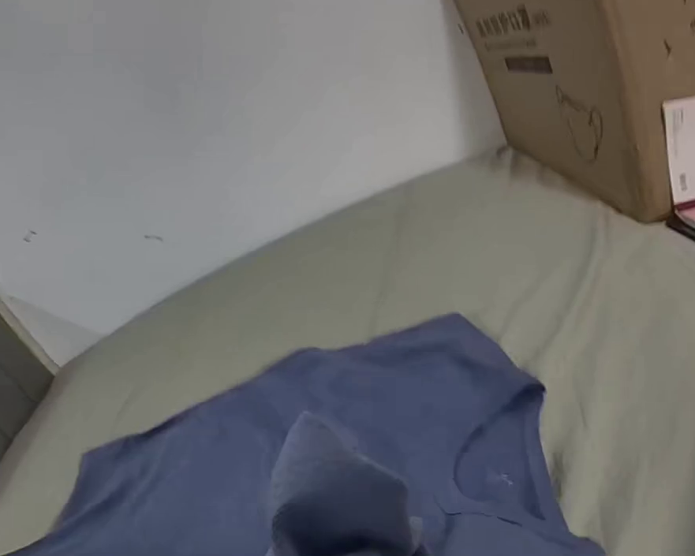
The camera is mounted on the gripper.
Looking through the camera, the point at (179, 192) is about 111 centimeters away.
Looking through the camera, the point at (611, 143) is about 56 centimeters away.
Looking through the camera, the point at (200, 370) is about 69 centimeters away.
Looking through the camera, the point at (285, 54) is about 99 centimeters away.
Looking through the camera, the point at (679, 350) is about 33 centimeters away.
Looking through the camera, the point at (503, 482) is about 29 centimeters away.
